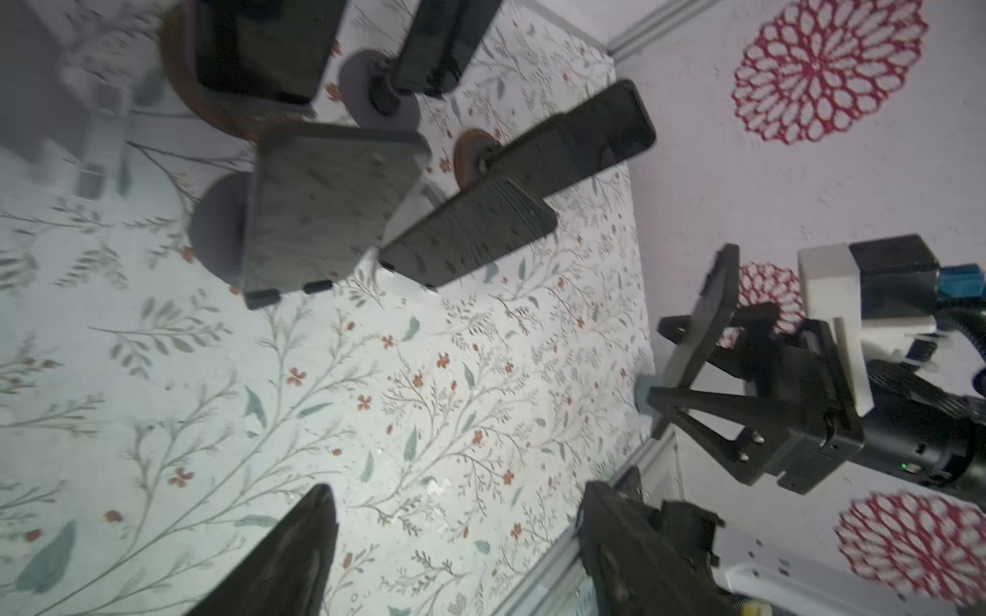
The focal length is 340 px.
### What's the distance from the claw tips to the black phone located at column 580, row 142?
31.4 cm.

